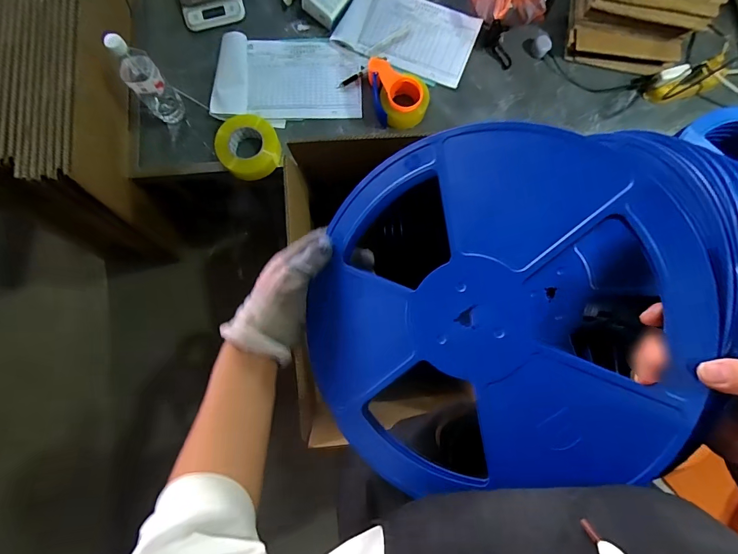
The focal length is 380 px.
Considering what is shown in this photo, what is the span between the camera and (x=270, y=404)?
36.7 centimetres

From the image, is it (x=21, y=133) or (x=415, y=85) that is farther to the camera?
(x=415, y=85)

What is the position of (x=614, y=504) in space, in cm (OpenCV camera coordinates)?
(15.2, 14.1, 23.3)

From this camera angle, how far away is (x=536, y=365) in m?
0.29

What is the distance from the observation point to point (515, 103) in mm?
910

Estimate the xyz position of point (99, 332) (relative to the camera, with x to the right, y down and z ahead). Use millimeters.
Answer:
(-863, 180, 1207)

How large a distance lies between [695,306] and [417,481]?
0.25 metres

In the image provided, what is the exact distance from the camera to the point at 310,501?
1.05 metres

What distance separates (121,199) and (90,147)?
15.9cm

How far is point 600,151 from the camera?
277 mm

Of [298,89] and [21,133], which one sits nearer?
[21,133]

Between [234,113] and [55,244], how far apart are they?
2.257 feet

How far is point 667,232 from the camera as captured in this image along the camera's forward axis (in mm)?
259

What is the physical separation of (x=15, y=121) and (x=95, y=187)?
0.15 meters

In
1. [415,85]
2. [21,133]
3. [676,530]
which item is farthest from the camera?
[415,85]

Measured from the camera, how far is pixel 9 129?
62.9cm

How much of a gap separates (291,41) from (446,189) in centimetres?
81.4

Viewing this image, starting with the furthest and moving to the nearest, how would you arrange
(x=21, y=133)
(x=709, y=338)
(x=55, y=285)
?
(x=55, y=285)
(x=21, y=133)
(x=709, y=338)

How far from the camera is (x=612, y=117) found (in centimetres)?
90.8

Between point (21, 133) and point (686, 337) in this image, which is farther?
point (21, 133)

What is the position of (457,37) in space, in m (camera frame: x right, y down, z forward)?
(0.221, -0.597, 0.936)

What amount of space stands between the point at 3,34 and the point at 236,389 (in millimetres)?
810

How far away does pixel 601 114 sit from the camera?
35.93 inches
